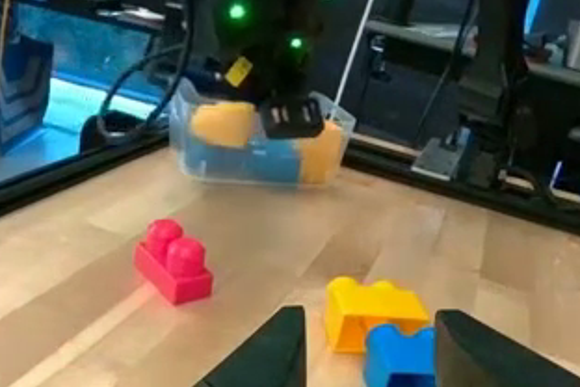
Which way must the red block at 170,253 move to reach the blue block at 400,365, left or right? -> right
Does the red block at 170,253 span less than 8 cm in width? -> yes
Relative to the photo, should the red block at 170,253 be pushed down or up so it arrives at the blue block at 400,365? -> down
